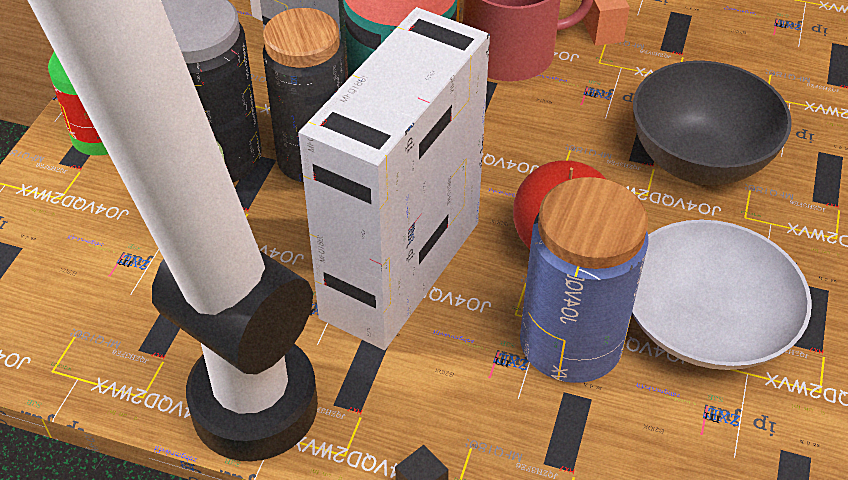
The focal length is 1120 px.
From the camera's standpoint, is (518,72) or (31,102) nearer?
(518,72)

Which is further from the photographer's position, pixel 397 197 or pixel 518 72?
pixel 518 72

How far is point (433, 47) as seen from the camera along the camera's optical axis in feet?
2.475

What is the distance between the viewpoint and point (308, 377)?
77.3 cm

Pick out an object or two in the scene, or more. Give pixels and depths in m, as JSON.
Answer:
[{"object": "bowl", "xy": [710, 121], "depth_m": 0.981}]

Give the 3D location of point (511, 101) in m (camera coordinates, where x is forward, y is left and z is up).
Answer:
(1.009, -0.079, 0.125)

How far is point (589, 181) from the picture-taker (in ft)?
2.444

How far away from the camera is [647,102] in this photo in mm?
961

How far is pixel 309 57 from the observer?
836 millimetres

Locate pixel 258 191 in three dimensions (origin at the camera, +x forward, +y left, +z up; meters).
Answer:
(0.935, 0.138, 0.040)

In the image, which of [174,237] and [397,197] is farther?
[397,197]

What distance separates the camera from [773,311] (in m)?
0.843

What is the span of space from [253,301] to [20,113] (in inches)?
72.31

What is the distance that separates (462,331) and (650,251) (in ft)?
0.520

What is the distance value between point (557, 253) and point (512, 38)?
0.331 metres

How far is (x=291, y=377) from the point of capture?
30.42 inches

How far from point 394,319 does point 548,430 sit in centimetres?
13.7

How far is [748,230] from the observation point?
86.3cm
